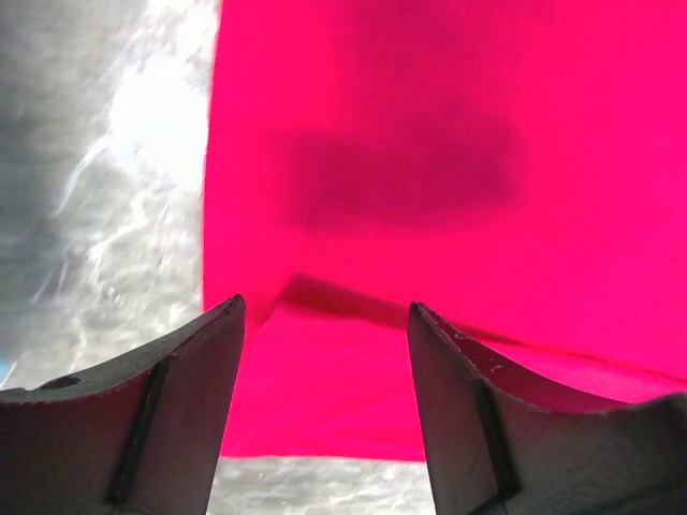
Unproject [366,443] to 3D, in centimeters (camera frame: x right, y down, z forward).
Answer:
(1.7, 12.4, 28.3)

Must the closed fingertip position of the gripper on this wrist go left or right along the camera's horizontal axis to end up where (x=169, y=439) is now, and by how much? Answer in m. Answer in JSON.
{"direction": "left", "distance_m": 0.031}

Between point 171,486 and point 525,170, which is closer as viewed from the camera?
point 171,486

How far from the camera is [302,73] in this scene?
0.155 metres

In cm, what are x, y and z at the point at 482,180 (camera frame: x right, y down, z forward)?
(6.1, -3.5, 18.4)

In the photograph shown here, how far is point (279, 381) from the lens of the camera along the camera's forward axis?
0.237m

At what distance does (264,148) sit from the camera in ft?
0.558

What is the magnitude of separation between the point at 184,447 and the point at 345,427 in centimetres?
19.0

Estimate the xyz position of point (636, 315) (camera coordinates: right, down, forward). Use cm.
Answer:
(16.8, 3.2, 23.7)

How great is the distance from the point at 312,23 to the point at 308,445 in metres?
0.246

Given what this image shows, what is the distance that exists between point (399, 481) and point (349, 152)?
0.266m

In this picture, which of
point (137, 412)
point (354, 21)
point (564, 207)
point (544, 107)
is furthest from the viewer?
point (564, 207)

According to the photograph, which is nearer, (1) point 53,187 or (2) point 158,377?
(2) point 158,377

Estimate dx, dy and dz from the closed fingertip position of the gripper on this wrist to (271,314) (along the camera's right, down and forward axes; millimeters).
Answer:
(-30, 10, 65)

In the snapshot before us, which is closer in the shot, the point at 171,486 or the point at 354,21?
the point at 171,486

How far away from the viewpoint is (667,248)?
0.211 meters

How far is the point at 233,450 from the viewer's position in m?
0.265

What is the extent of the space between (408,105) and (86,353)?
0.688 ft

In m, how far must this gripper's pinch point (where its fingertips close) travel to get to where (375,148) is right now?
0.071

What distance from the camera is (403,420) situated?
0.272m

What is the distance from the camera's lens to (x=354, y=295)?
0.213m

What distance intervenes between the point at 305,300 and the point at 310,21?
0.123m

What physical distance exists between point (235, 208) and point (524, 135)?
0.126 m

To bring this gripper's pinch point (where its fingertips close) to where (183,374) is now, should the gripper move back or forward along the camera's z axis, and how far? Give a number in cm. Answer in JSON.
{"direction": "back", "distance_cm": 5.4}

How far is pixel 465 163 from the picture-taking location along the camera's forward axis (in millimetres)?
179

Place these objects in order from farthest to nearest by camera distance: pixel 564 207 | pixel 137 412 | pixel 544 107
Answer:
1. pixel 564 207
2. pixel 544 107
3. pixel 137 412

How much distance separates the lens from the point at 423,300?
21.8cm
